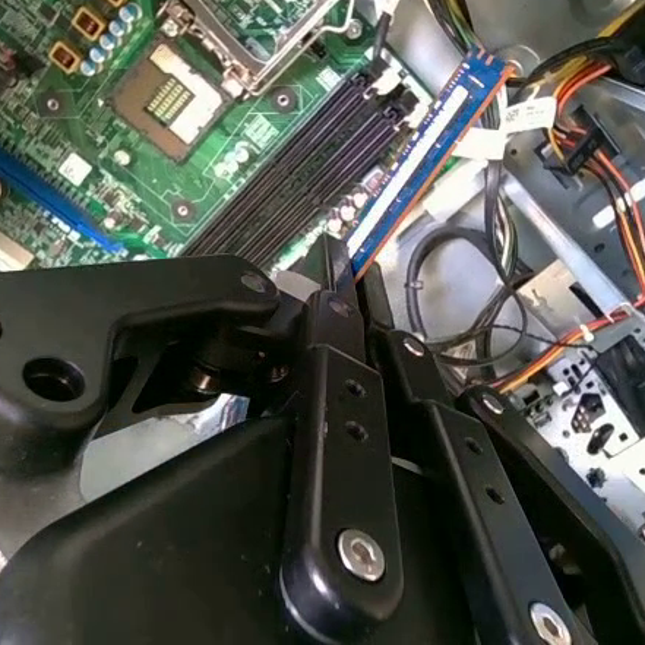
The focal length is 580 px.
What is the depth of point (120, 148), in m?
0.277
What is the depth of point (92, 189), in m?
0.288
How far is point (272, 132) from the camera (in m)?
0.275
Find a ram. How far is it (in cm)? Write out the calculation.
Position in the image: (423, 163)
Endpoints: (353, 257), (494, 57)
Size in the image = √((494 − 353)² + (257 − 57)²) = 245 px
True size ≈ 5.9 cm
Distance from the camera = focal length × true size ÷ size in the image = 580 × 5.9 ÷ 245 = 14.0 cm
